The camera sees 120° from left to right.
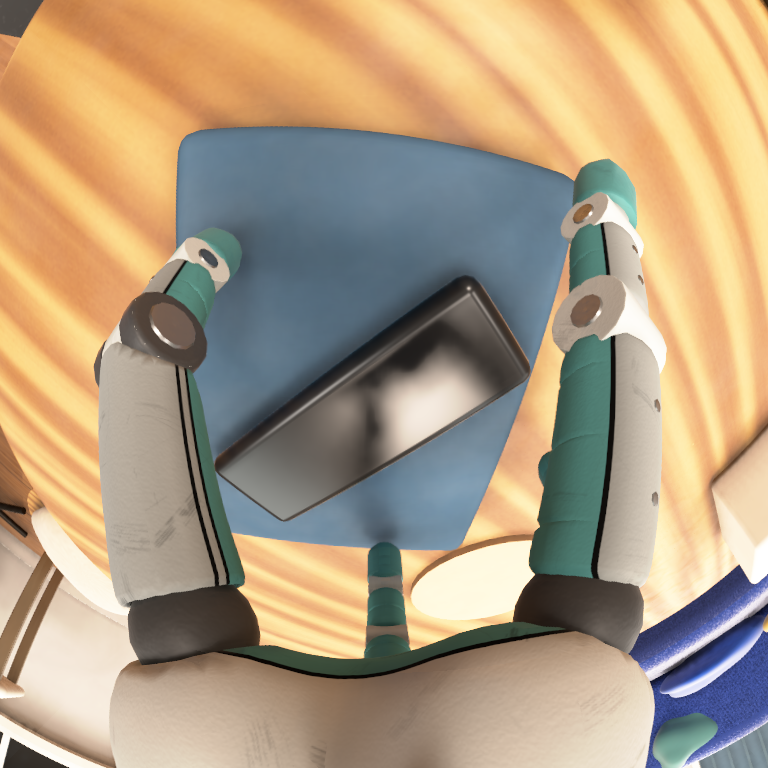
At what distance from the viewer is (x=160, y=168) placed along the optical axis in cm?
11.8

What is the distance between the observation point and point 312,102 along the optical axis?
0.11 meters

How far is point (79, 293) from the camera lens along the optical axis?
0.14 metres

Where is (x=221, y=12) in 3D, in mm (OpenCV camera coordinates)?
(-67, -152, 84)

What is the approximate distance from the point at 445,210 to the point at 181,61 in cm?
13.1

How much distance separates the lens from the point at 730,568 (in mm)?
389

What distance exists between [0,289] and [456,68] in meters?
0.28

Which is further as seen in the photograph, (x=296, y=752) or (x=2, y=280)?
(x=2, y=280)

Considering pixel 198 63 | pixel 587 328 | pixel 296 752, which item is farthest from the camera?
pixel 198 63

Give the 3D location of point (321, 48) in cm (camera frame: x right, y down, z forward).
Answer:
(-2.4, -13.0, 9.9)

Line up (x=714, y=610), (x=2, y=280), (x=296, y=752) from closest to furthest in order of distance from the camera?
(x=296, y=752)
(x=2, y=280)
(x=714, y=610)

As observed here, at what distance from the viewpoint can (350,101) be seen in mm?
112

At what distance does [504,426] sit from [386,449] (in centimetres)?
5.5

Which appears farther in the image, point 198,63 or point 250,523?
point 250,523

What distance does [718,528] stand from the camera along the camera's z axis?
0.29m

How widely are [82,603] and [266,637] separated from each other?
6.628 feet

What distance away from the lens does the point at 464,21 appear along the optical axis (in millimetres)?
93

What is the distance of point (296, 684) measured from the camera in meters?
0.03

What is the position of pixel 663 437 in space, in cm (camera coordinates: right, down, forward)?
(19.5, 3.7, 20.3)

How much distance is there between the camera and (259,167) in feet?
0.34

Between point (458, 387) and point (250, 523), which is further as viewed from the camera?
point (250, 523)

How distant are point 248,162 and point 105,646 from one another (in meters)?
2.37

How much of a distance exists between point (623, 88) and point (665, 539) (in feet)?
1.28
